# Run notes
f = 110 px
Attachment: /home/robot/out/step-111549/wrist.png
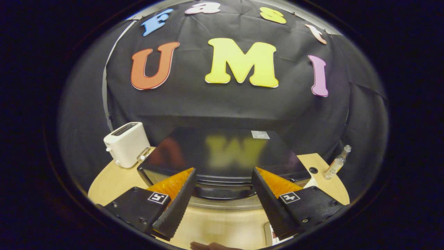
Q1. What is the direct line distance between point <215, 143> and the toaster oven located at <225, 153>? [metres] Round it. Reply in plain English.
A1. Somewhere around 0.05 meters.

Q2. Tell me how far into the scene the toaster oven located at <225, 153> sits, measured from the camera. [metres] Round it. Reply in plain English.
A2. About 0.22 meters.

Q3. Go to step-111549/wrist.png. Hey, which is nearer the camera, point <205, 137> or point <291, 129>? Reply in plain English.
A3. Point <205, 137> is the nearer one.

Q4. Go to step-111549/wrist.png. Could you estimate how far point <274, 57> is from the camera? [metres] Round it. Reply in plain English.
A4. Maybe 0.41 meters.

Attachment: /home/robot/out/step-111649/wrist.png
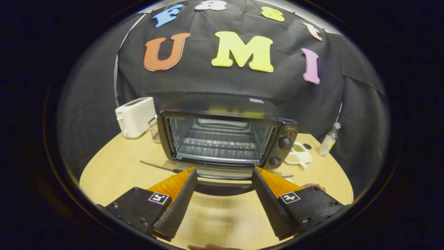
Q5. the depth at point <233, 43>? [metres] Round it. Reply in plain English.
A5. Maybe 0.45 meters.

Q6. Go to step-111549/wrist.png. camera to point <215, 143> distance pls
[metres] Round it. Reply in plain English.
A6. It's about 0.25 meters away.

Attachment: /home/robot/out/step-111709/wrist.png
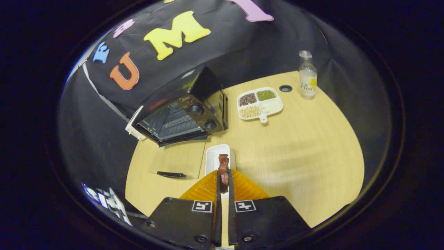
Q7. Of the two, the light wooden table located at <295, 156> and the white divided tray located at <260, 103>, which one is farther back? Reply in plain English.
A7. Probably the white divided tray.

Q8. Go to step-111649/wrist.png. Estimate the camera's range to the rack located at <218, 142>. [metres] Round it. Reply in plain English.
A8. I'd estimate 0.39 meters.

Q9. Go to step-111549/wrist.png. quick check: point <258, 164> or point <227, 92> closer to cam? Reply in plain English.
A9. Closer: point <258, 164>

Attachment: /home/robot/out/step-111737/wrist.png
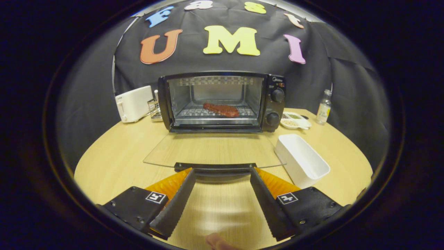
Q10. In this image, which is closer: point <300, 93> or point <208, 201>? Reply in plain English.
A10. Point <208, 201>, it seems.

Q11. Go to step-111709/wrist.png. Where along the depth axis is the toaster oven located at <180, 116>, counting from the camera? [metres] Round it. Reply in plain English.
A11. The camera is 0.50 meters from the toaster oven located at <180, 116>.

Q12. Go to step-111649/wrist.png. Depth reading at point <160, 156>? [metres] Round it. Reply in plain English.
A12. Around 0.33 meters.

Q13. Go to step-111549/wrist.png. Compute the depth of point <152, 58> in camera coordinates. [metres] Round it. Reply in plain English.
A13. 0.38 meters or so.

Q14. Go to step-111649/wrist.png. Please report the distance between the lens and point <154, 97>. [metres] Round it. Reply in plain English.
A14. Close to 0.57 meters.

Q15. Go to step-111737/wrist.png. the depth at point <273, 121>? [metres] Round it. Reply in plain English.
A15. It's 0.29 meters away.

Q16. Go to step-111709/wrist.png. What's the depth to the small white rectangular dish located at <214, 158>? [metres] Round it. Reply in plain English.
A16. I'd estimate 0.31 meters.

